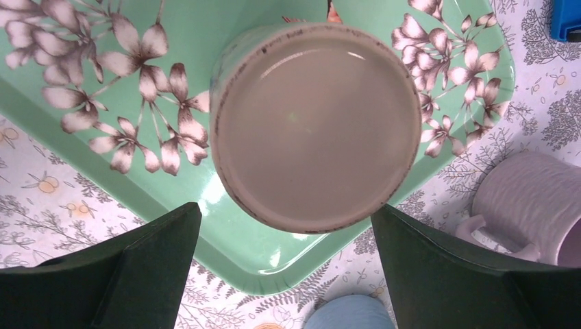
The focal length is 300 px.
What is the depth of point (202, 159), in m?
0.235
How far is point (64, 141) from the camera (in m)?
0.205
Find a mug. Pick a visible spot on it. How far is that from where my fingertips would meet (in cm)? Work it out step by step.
Where the fingertips would meet: pixel (287, 204), depth: about 14.9 cm
Mug: pixel (315, 113), depth: about 9.6 cm
Forward = object depth - fingertip depth = 9.6 - 14.9 = -5.3 cm
Right of the fingertips: about 1.0 cm
Down from the fingertips: about -3.6 cm
Distance = sqrt(forward^2 + right^2 + down^2) = sqrt((-5.3)^2 + 1.0^2 + (-3.6)^2) = 6.5 cm
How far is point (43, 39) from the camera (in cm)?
18.8
